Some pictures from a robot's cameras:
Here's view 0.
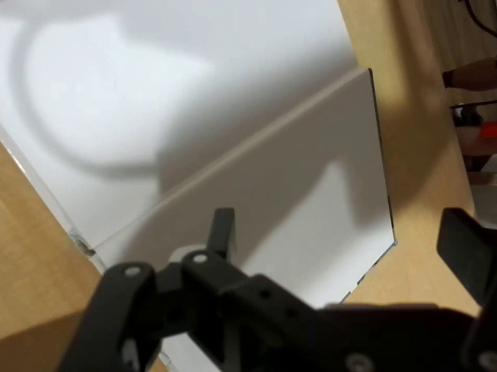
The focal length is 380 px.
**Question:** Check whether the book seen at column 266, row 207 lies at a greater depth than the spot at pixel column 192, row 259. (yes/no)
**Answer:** Yes.

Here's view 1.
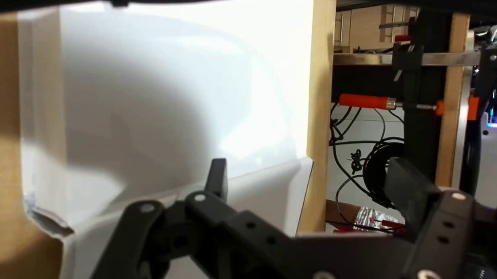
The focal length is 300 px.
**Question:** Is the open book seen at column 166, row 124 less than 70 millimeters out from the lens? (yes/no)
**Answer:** No.

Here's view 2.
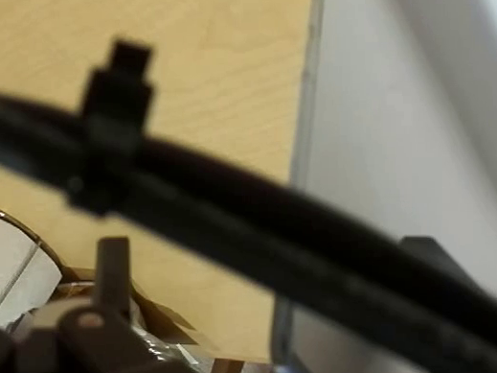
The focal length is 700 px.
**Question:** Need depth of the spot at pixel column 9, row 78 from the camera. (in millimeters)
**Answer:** 528

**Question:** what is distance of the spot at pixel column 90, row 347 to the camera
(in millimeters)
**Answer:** 112

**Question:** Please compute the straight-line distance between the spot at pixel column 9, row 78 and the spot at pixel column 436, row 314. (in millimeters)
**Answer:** 493

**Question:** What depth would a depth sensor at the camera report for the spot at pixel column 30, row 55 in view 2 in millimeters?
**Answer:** 490

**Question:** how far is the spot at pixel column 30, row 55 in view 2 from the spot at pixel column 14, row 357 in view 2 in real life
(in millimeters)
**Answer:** 413

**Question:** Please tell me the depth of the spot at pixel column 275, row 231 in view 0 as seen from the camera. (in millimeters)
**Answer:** 274

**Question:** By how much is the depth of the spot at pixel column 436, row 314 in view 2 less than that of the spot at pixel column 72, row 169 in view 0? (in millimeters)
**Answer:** 107

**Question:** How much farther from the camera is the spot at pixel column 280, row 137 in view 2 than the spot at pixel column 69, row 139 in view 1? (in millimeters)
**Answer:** 322

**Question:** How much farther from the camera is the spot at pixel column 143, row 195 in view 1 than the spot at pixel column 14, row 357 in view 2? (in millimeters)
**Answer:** 33

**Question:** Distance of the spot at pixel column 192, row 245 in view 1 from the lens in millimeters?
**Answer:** 116

